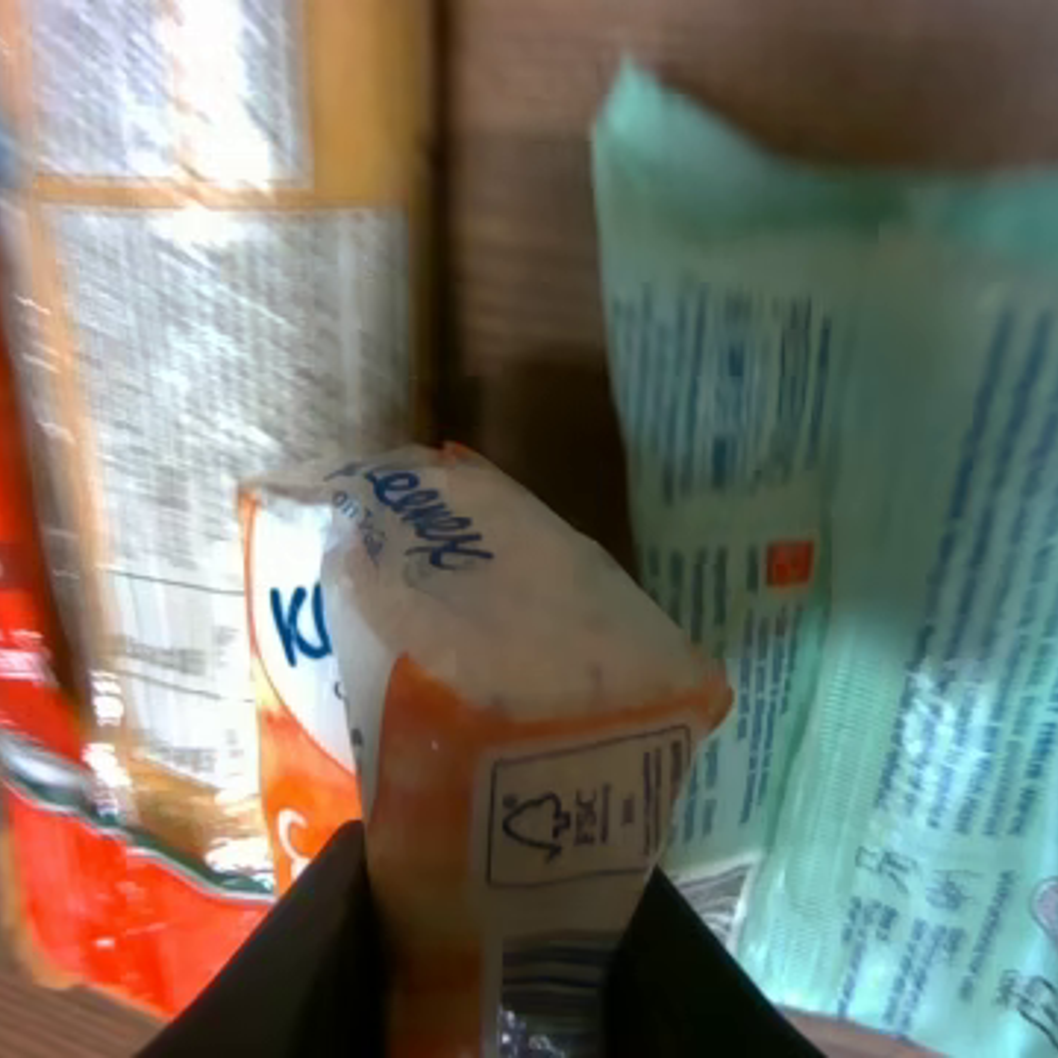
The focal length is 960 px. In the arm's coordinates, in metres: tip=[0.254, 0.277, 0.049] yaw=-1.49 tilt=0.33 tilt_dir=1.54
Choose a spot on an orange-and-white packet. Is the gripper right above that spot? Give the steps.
Orange-and-white packet: at (498, 853)
Spot straight below the gripper: (616, 621)
Error right in the image ≈ 0.009 m, ignoring height (the point only appears left of the landing spot because of the viewpoint)
Error up in the image ≈ 0.026 m, ignoring height (the point only appears below the landing spot because of the viewpoint)
Image right, in the arm's axes = (cos(yaw), sin(yaw)) = (cos(-1.49), sin(-1.49)) = (0.081, -0.997)
Image up, in the arm's axes = (-sin(yaw), cos(yaw)) = (0.997, 0.081)
Move = error right * image right + error up * image up = 0.009 * (0.081, -0.997) + 0.026 * (0.997, 0.081) = (0.027, -0.007) m
New position = tip + move = (0.254, 0.277) + (0.027, -0.007) = (0.281, 0.270) m
Distance to move = sqrt(0.027^2 + (-0.007)^2) = 0.028 m
Lined up (within 0.02 m)? 0.028 >= 0.02, so no
